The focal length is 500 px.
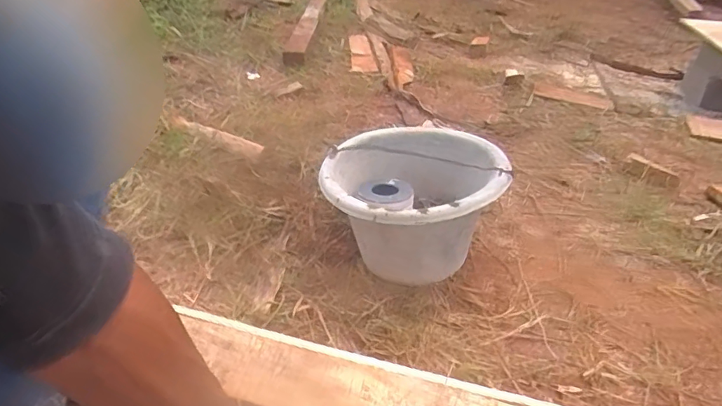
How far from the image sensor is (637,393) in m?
0.550

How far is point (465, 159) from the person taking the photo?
0.701 meters

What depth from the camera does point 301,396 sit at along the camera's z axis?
0.403 m

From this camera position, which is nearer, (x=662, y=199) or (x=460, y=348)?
(x=460, y=348)

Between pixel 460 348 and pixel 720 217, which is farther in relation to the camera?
pixel 720 217

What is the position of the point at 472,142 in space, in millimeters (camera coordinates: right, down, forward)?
(162, -87, 707)

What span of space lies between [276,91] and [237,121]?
162 mm

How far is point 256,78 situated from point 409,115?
37.9cm

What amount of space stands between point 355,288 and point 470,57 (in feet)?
2.856

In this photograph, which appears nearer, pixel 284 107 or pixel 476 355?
pixel 476 355

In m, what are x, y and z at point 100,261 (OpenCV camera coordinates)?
(-0.135, 0.030, 0.266)

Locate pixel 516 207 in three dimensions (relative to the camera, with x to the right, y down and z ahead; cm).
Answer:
(26.5, 0.8, 83.5)

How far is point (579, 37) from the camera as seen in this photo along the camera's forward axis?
153.5 cm

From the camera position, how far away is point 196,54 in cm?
122.9

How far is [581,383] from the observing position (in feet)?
1.818

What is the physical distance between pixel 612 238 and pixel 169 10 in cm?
130.9

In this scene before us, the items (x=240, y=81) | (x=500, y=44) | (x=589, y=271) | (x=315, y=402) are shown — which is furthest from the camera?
(x=500, y=44)

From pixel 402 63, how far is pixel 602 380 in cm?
92.2

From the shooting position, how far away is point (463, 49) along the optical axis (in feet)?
4.433

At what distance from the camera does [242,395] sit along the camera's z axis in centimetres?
40.8

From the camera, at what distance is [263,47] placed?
128.2 centimetres

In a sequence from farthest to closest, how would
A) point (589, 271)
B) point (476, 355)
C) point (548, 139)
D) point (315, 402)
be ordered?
point (548, 139), point (589, 271), point (476, 355), point (315, 402)

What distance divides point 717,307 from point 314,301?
1.779 ft
